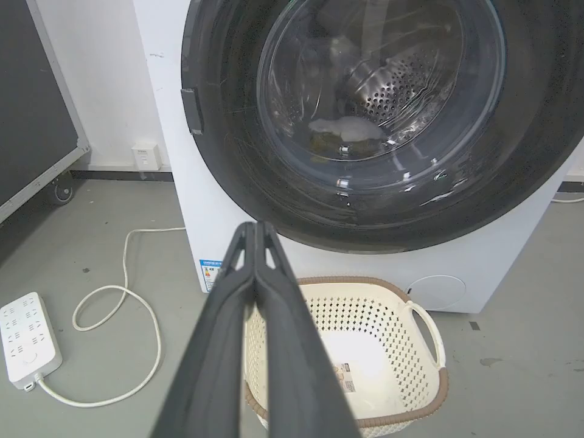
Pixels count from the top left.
> Say the depth of the power strip seen at 33,354. Report lengths in cm. Tell me briefly.
Looks like 61.2cm.
> How much jaw opening does the power strip seen at 33,354 require? Report lengths in cm. Answer in a sentence.
That'd be about 10.7cm.
